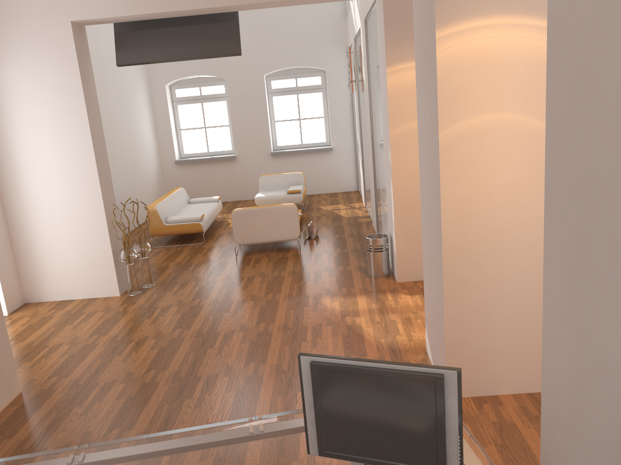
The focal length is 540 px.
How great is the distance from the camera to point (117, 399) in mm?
3907

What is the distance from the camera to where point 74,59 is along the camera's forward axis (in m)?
5.58

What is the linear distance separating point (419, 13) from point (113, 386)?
11.3 feet

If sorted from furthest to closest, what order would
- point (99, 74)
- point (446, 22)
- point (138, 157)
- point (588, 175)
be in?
point (138, 157), point (99, 74), point (446, 22), point (588, 175)

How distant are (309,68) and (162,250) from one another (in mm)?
5643

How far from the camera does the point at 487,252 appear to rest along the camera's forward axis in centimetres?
331

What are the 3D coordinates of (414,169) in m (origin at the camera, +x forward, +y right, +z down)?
(5.54, 1.07, -0.65)

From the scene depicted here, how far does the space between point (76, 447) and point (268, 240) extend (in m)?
5.34

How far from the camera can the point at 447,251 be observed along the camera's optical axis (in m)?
3.31

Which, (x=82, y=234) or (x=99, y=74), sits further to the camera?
(x=99, y=74)

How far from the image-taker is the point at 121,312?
223 inches

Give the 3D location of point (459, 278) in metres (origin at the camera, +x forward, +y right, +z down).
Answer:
(3.35, 0.93, 0.29)

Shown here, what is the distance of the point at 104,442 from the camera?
210 centimetres

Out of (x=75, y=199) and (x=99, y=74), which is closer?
(x=75, y=199)

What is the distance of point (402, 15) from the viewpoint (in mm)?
5190

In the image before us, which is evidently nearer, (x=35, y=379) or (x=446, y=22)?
(x=446, y=22)

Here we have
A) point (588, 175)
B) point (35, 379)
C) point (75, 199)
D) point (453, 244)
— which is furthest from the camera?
point (75, 199)

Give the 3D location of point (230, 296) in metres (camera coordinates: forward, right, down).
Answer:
(5.86, -0.87, 0.70)

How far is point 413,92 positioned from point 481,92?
92.6 inches

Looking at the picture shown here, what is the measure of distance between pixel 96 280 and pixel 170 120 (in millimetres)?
6201

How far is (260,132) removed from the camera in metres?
11.6

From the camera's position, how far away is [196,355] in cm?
451

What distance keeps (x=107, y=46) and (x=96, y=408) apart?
24.1 feet
